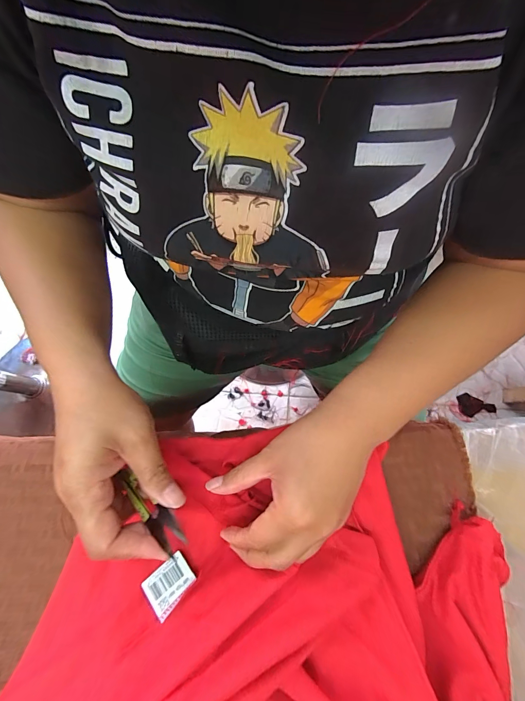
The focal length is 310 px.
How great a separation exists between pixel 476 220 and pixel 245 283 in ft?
0.543

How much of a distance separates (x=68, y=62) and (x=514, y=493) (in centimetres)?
43.1

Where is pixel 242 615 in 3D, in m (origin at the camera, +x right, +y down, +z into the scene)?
(-0.014, 0.182, 0.215)

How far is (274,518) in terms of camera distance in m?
0.203

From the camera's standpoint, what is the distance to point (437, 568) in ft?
0.814

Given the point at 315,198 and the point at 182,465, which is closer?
the point at 315,198

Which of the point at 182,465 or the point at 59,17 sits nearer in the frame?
the point at 59,17

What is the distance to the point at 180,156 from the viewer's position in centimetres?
17.4

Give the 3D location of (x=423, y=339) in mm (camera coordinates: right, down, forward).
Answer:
(122, -8, 237)

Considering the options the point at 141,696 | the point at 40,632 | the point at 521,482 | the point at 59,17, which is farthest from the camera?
the point at 521,482

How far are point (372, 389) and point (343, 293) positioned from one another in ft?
0.283

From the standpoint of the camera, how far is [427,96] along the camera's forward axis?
0.136 meters

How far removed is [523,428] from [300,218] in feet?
0.956

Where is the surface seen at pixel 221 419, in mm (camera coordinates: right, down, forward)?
(-125, 212, 959)

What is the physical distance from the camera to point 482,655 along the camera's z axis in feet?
0.748

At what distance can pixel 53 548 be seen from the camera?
0.865 ft

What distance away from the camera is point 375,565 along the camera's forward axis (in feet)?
0.779

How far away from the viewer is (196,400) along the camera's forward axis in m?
0.528

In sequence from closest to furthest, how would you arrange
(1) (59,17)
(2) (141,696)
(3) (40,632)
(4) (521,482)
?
(1) (59,17)
(2) (141,696)
(3) (40,632)
(4) (521,482)

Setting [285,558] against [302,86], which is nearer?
[302,86]

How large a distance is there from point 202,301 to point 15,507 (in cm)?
24.0

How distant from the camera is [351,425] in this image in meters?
0.220

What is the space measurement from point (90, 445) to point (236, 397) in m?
0.788
